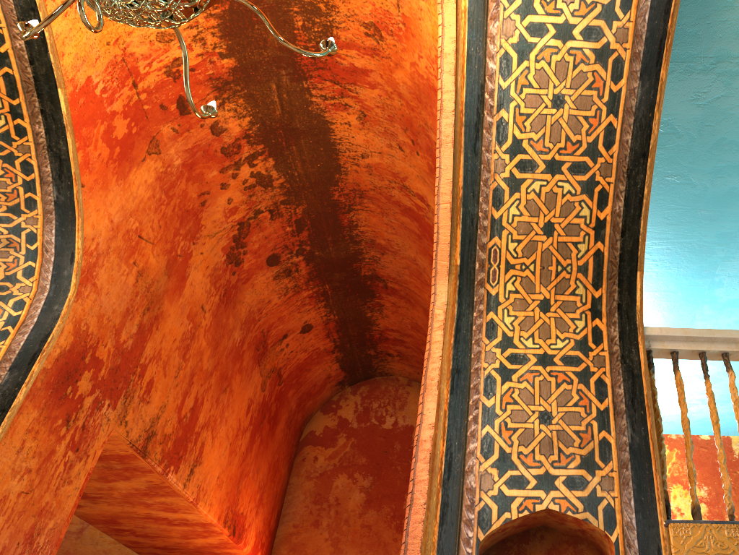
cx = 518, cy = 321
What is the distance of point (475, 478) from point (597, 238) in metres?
1.52

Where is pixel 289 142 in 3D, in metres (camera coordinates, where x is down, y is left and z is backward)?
(-1.46, 1.87, -4.99)

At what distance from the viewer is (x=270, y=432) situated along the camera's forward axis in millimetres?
6643

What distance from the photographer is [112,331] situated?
149 inches

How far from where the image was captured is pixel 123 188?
12.5 ft

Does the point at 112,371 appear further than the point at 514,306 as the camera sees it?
Yes

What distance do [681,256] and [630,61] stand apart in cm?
215

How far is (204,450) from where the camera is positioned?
201 inches

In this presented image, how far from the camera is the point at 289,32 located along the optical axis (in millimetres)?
4317

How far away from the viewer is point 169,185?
4.31m

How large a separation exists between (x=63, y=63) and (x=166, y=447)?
2.60m

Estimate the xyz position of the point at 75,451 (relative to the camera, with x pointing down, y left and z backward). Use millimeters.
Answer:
(734, 2495, -3485)

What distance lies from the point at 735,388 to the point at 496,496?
1.50 meters

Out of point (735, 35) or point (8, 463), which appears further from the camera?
point (735, 35)

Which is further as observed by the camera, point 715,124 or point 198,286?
point 198,286

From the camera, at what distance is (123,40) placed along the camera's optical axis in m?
3.64

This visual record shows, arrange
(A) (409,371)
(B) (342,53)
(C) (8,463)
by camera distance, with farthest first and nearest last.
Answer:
(A) (409,371)
(B) (342,53)
(C) (8,463)

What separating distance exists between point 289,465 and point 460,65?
561 cm

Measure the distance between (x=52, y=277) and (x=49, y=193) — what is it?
47 cm

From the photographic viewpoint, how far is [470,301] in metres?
3.54

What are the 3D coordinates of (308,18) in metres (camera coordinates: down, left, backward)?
(-2.10, 1.49, -4.26)

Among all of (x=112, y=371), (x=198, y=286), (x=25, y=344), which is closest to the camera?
(x=25, y=344)

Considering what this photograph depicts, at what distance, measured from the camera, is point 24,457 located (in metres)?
3.10
